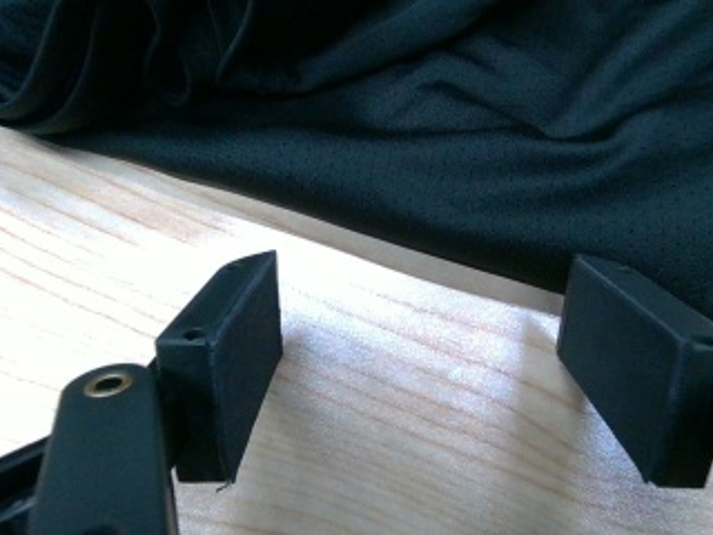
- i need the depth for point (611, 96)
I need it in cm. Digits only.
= 10.9
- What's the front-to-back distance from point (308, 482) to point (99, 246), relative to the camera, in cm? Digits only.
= 2.8
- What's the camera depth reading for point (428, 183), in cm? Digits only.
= 10.1
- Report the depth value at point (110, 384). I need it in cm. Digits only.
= 6.4
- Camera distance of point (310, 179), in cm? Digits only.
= 10.8
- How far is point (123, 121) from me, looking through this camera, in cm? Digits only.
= 12.5
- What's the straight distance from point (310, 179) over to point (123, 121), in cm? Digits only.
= 5.5
